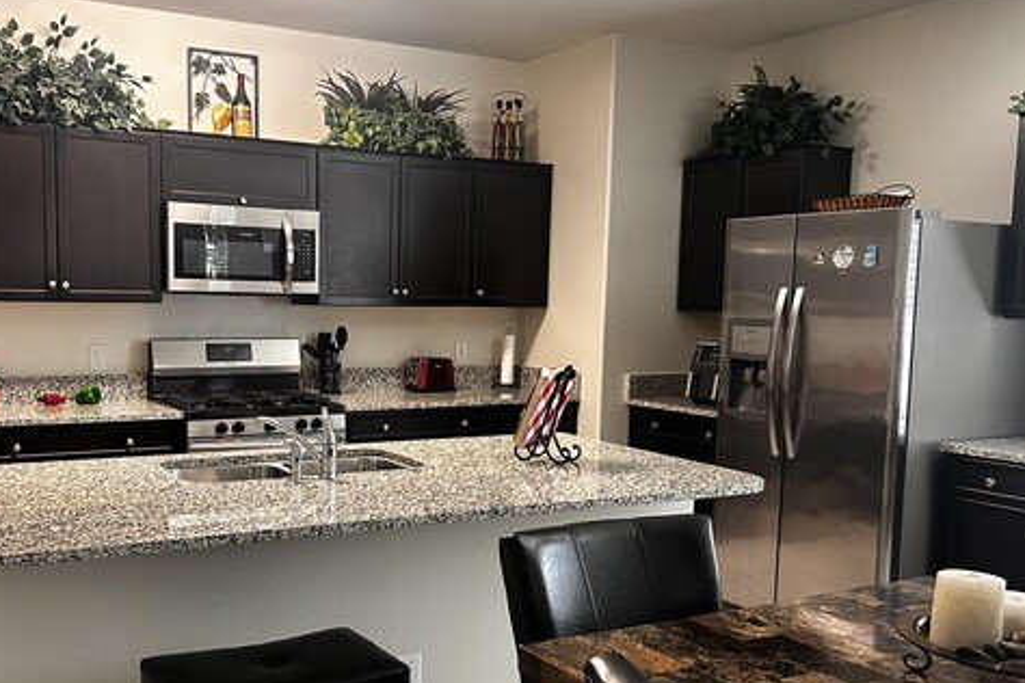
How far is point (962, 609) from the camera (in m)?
1.500
